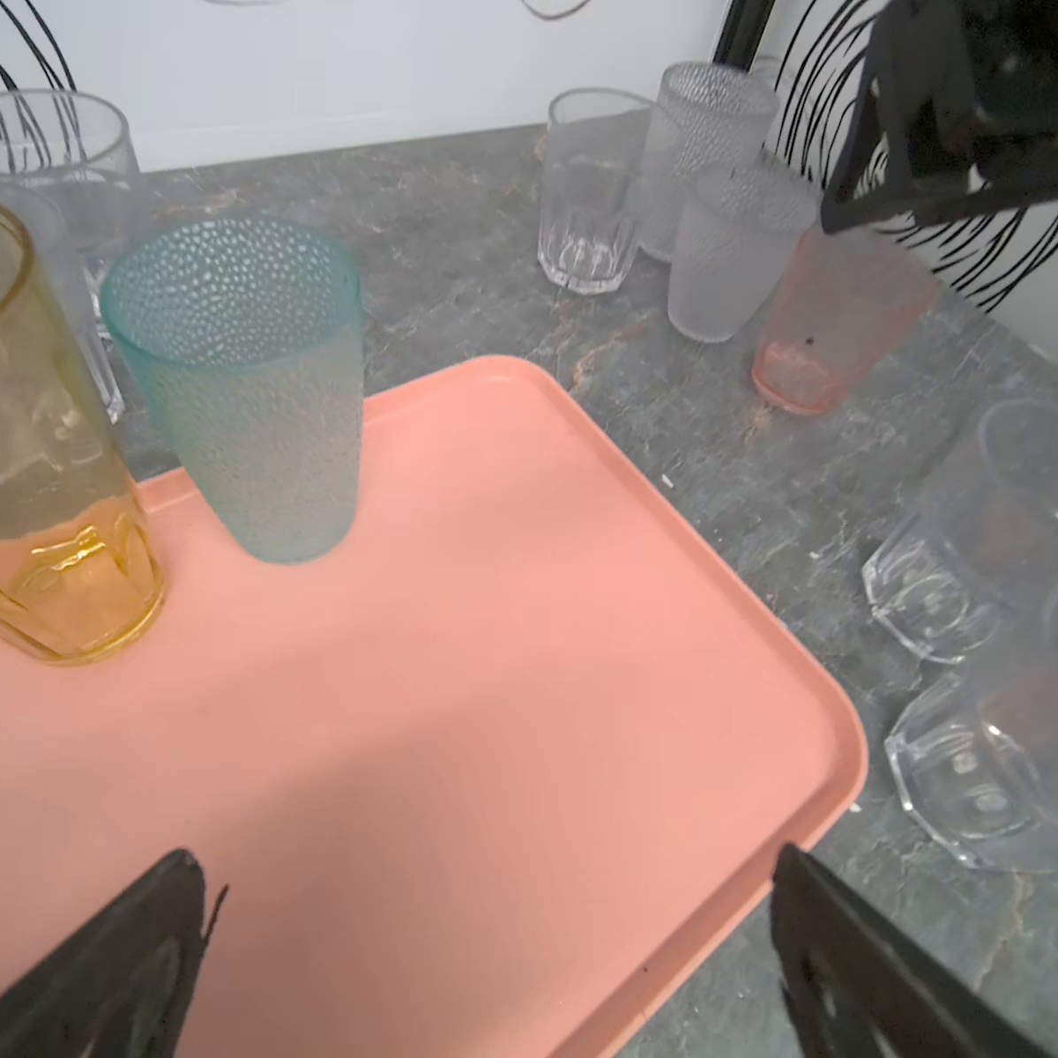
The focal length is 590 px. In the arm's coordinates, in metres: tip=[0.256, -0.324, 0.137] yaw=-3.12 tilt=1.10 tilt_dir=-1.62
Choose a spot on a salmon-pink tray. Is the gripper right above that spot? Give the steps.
Salmon-pink tray: pixel (491, 740)
Spot straight below the gripper: (433, 943)
Error right in the image ≈ 0.020 m
Error up in the image ≈ 0.064 m
Image right, in the arm's axes = (cos(yaw), sin(yaw)) = (cos(-3.12), sin(-3.12)) = (-1.000, -0.022)
Image up, in the arm's axes = (-sin(yaw), cos(yaw)) = (0.022, -1.000)
Move = error right * image right + error up * image up = 0.020 * (-1.000, -0.022) + 0.064 * (0.022, -1.000) = (-0.019, -0.064) m
New position = tip + move = (0.256, -0.324) + (-0.019, -0.064) = (0.237, -0.388) m
Length of the move = sqrt((-0.019)^2 + (-0.064)^2) = 0.067 m
Lined up (within 0.02 m)? 0.067 >= 0.02, so no
